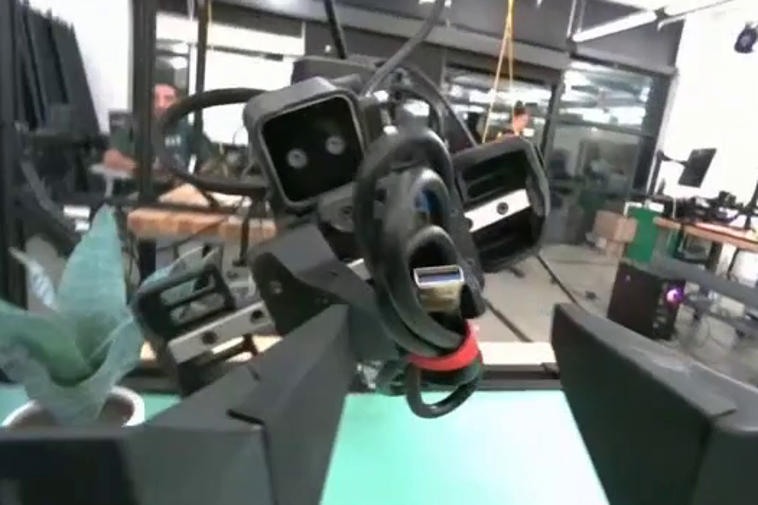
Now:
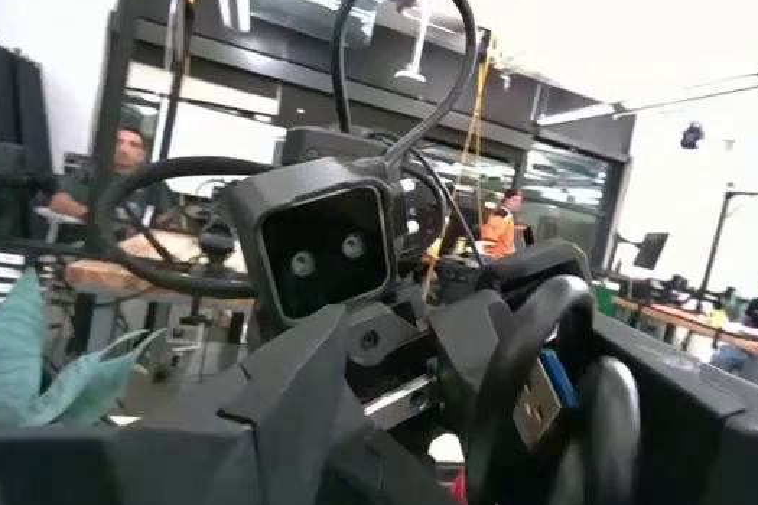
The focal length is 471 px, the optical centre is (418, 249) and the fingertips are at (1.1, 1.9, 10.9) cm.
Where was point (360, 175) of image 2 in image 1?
[336, 88]
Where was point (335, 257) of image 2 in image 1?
[323, 154]
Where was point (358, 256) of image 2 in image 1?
[340, 152]
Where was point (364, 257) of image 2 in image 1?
[345, 153]
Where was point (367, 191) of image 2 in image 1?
[340, 100]
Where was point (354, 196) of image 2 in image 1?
[332, 105]
